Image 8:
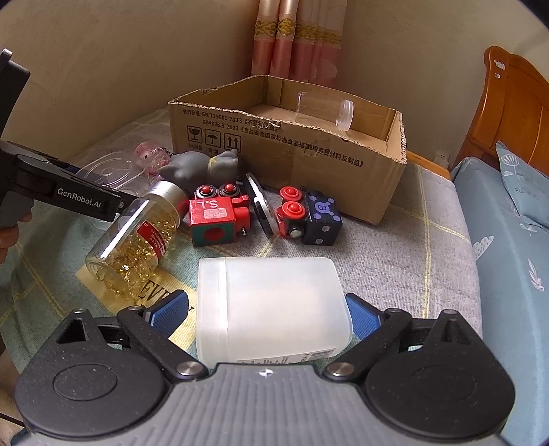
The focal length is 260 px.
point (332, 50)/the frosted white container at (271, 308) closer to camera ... The frosted white container at (271, 308).
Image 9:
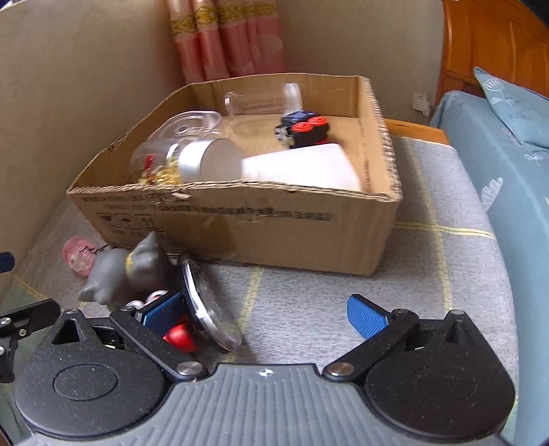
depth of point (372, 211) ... 123 mm.
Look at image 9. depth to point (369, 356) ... 62 mm.
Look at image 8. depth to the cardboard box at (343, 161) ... 212 mm.
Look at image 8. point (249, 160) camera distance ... 252 mm.
